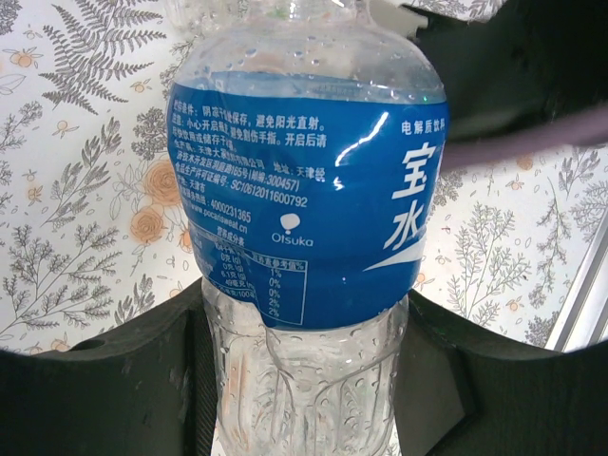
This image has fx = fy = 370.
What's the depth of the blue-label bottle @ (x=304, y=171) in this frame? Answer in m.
0.06
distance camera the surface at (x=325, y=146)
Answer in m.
0.06
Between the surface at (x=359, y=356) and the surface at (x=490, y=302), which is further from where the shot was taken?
surface at (x=490, y=302)
